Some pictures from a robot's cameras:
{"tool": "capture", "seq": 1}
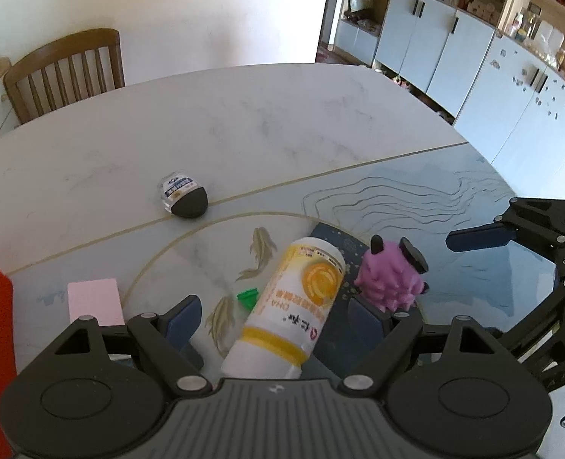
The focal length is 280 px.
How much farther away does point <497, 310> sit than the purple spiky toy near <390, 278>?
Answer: Around 0.038 meters, I think.
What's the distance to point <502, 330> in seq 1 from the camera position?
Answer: Its depth is about 0.205 meters.
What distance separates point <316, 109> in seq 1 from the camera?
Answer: About 0.369 meters.
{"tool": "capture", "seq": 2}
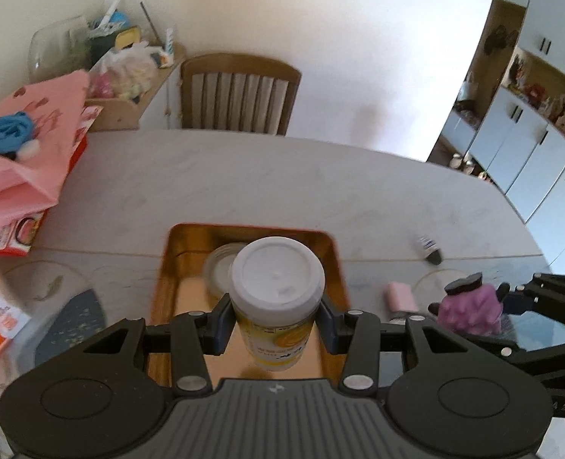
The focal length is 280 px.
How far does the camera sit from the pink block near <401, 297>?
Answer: Somewhere near 0.329 meters.
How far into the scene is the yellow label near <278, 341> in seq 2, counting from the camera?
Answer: About 0.127 meters from the camera.
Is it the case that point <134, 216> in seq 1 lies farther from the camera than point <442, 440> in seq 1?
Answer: yes
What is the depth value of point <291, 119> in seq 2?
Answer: Its depth is about 1.198 meters.
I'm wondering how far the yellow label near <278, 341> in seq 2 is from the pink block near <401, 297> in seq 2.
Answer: That's roughly 0.254 meters.
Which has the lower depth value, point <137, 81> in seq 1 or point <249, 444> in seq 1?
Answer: Point <249, 444> in seq 1, it seems.
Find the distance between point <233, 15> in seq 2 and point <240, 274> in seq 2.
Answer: It's about 1.084 meters.
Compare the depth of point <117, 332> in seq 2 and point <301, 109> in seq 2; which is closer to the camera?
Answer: Point <117, 332> in seq 2 is closest.
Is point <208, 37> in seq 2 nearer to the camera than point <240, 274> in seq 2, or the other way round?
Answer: Point <240, 274> in seq 2 is closer.
